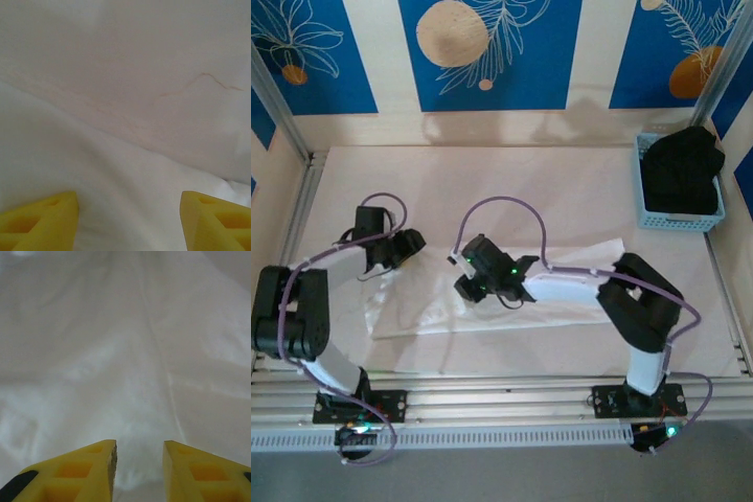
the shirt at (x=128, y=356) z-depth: 159 millimetres
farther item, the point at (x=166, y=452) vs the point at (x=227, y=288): the point at (x=227, y=288)
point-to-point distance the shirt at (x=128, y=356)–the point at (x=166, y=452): 90 millimetres
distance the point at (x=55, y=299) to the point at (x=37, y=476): 158 millimetres
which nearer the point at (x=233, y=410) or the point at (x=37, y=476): the point at (x=37, y=476)
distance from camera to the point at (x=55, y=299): 183 millimetres
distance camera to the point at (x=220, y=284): 160 millimetres
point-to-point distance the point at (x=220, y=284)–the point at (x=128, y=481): 164 millimetres
